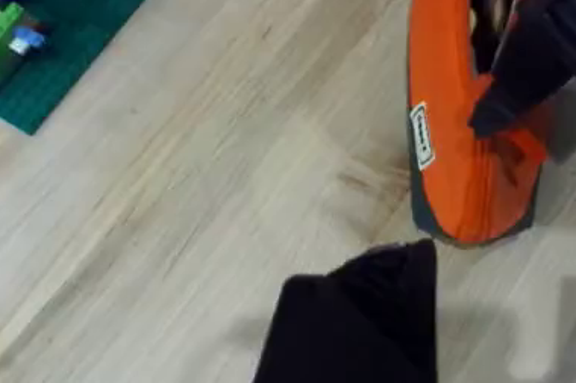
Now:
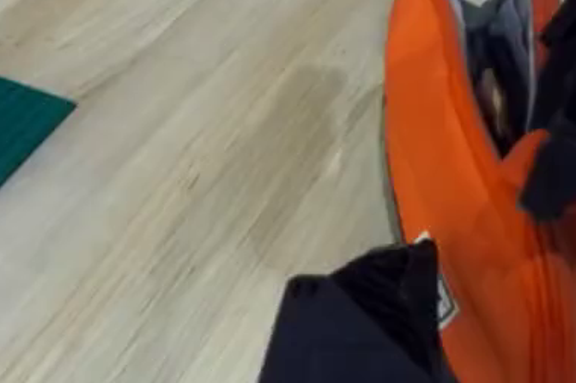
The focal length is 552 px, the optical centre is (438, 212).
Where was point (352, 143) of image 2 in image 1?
[387, 17]
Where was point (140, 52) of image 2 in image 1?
out of view
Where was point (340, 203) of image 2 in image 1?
[371, 65]
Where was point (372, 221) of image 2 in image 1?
[392, 83]
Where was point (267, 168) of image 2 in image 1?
[321, 29]
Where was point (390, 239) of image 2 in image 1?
[403, 99]
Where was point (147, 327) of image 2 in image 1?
[231, 132]
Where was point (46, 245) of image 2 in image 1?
[164, 63]
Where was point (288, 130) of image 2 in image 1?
out of view
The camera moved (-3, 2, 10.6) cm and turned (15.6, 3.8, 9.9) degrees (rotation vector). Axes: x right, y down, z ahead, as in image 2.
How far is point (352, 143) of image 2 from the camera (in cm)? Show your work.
Match in image 1: (387, 17)
Lens distortion: small
With the camera's turn undone = (387, 17) rotated by (-15.6, -3.8, -9.9) degrees = (335, 187)
Disparity in y = 187 - 143 = 44 px
Pixels from centre = 187 - 212 = -25 px
Depth = (focal length × move down - pixels from centre × move ahead) / disparity = (552 × 2 - (-25) × 10.6) / 44 = (1104 - (-265)) / 44 = 1369 / 44 = 31.1 cm
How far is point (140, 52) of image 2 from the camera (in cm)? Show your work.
Match in image 1: out of view, so can't triangulate
Depth ≈ 32.7 cm
